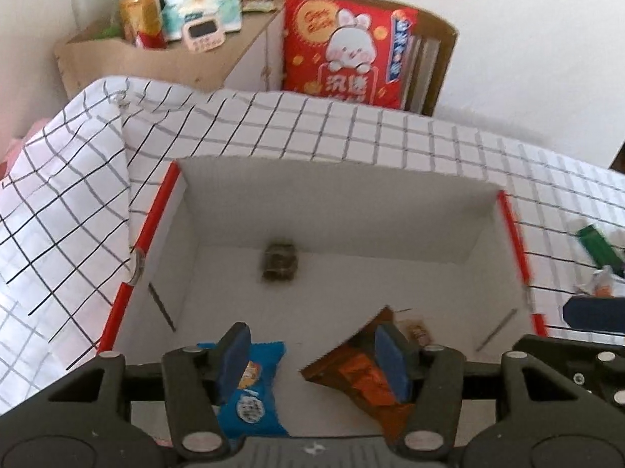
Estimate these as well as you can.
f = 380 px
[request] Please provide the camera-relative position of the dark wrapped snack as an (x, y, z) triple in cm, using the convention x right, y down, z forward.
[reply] [-2.9, 1.7, 33.1]
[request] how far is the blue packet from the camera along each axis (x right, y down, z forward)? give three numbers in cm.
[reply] [-4.1, 10.8, 23.7]
